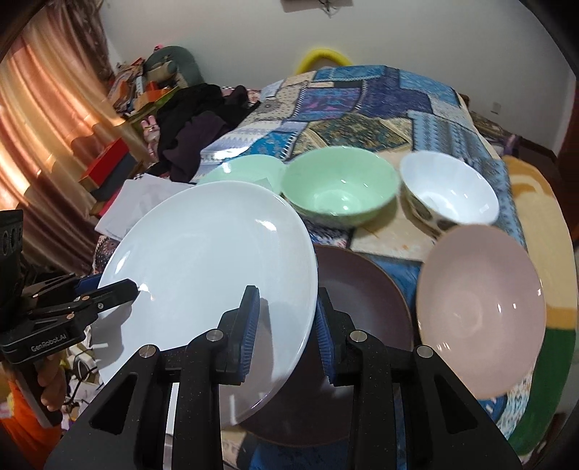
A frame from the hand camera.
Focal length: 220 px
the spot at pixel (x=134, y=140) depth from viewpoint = 127.9 cm.
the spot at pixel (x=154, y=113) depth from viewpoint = 114.7 cm.
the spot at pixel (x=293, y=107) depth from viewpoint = 60.6 cm.
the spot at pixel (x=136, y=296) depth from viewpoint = 15.5 cm.
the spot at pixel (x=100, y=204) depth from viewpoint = 80.6 cm.
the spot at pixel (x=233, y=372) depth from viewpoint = 6.2 cm.
